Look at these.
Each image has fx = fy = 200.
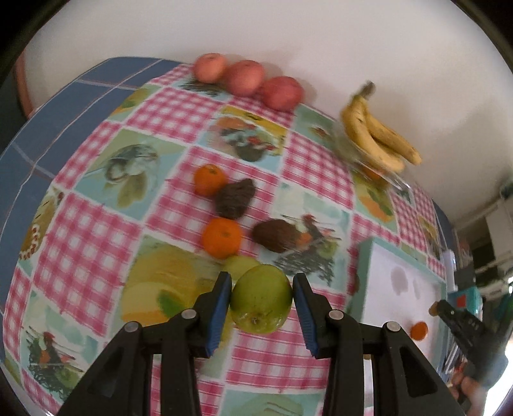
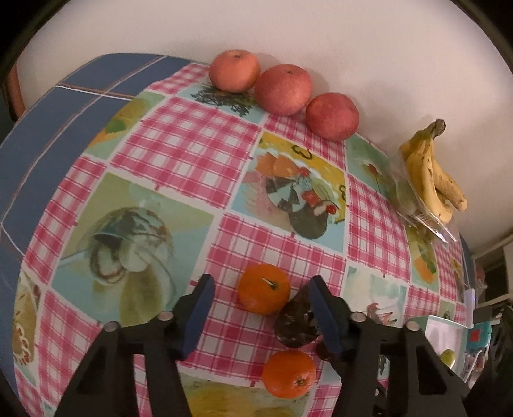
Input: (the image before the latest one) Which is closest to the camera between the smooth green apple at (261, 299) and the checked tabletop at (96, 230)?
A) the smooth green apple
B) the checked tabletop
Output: A
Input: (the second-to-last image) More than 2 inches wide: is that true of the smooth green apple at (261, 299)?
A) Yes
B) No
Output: B
